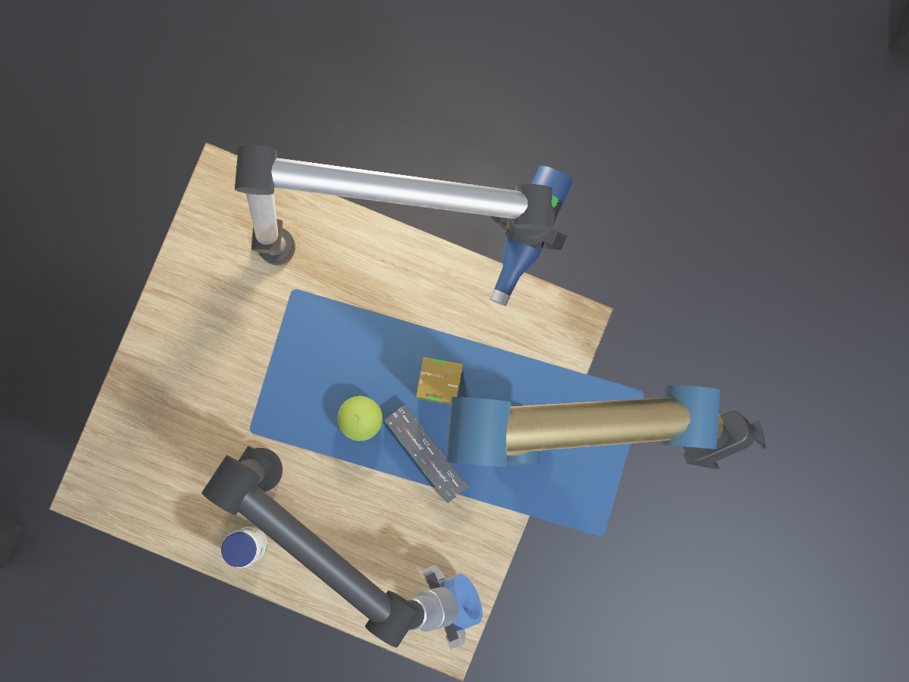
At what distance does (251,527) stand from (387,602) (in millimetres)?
446

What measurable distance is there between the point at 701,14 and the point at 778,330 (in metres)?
0.796

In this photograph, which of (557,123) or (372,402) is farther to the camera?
(557,123)

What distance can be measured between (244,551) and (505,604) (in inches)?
42.15

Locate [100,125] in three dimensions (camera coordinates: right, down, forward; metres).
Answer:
(-0.863, -0.525, 3.488)

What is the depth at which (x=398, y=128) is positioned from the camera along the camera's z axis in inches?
137.36

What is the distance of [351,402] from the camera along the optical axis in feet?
8.520

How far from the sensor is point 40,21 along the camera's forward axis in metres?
3.505

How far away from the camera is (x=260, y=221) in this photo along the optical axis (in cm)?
222.2

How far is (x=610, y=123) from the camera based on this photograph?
3491 mm

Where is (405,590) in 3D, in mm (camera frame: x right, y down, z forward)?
(-90, 460, 2638)

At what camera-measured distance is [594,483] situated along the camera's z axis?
2.651 m

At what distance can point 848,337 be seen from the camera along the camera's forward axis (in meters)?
3.456

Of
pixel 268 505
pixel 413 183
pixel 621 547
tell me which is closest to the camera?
pixel 413 183

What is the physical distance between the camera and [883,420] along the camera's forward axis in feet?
11.295

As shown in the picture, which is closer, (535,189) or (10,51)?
(535,189)

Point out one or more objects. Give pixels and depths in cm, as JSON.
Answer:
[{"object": "jar", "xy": [244, 546], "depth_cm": 249.5}]

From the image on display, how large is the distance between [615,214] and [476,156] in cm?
36.7
